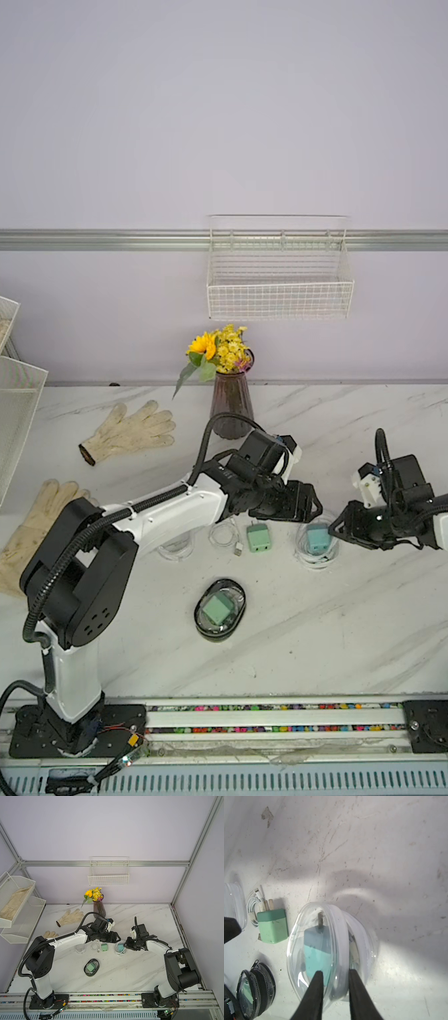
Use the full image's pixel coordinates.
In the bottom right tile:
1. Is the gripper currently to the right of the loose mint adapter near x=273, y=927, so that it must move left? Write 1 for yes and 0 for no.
1
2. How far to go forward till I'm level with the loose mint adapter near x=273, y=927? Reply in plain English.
The forward offset of the loose mint adapter near x=273, y=927 from the gripper's fingertips along the gripper's pointing direction is 84 millimetres.
